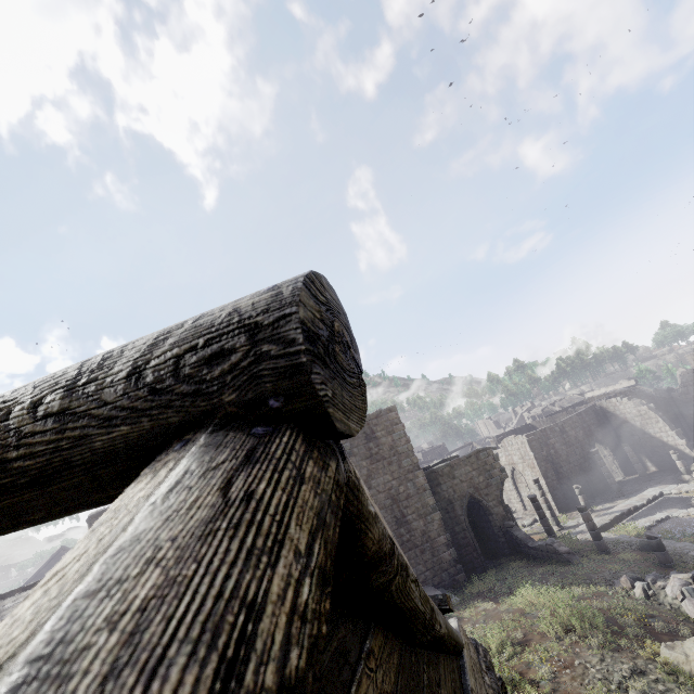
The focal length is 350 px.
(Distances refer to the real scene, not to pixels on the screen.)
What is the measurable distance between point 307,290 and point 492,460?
25878 mm

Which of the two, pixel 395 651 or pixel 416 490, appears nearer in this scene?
pixel 395 651

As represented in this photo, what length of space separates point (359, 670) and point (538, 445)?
35.9 m

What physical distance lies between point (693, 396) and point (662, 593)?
109 feet

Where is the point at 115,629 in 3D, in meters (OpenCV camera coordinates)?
(-0.24, 0.29, 0.36)

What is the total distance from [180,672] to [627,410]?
42.2 m

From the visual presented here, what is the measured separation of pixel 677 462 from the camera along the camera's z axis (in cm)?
2714

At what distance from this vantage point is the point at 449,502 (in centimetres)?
2192

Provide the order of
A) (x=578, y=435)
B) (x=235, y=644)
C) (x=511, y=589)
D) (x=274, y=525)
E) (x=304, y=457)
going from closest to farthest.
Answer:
(x=235, y=644)
(x=274, y=525)
(x=304, y=457)
(x=511, y=589)
(x=578, y=435)

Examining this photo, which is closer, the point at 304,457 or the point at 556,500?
the point at 304,457

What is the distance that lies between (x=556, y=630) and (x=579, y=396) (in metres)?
79.5

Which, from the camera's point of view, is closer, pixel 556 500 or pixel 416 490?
pixel 416 490

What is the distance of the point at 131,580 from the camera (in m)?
0.41

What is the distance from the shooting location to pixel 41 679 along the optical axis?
1.05ft

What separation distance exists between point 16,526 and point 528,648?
15.2 metres

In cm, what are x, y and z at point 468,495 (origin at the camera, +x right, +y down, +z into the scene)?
(782, 949, 2225)

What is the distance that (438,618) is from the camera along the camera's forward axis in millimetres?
2367

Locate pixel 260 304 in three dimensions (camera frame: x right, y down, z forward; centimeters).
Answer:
(-20, -10, 80)

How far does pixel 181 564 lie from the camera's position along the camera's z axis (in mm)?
427

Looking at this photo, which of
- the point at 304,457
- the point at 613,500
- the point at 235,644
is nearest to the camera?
the point at 235,644

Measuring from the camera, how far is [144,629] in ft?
1.18

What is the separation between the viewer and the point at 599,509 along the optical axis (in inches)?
1093

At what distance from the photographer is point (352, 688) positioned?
3.41 ft
